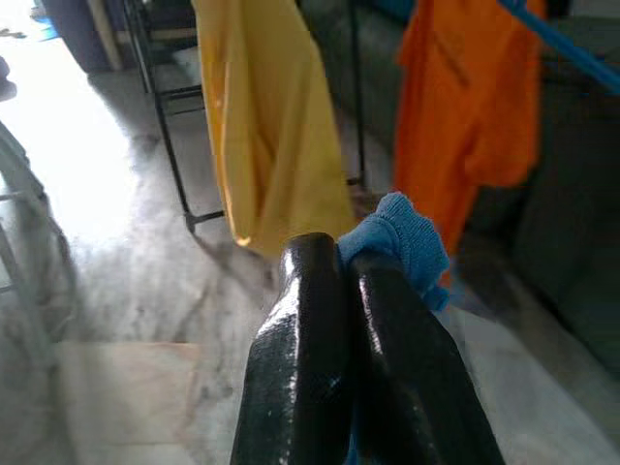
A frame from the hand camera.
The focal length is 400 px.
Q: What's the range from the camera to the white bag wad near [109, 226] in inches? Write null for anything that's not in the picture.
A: null
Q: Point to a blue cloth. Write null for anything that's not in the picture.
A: [400, 237]
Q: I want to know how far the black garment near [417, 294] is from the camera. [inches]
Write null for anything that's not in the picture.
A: null
